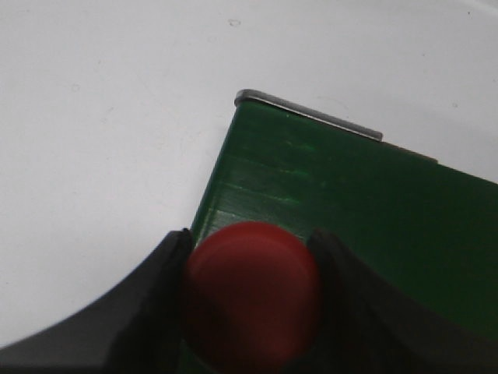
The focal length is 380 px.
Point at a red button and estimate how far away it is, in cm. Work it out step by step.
Location: (251, 292)
Edge pixels: (181, 298), (320, 298)
Size in pixels = 320 - 181 = 139 px
Real size ≈ 3.8 cm
Depth = focal length · real size / size in pixels = 380 · 3.8 / 139 = 10.4 cm
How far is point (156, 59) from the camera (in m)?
0.285
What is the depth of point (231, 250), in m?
0.105
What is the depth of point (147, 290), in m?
0.084
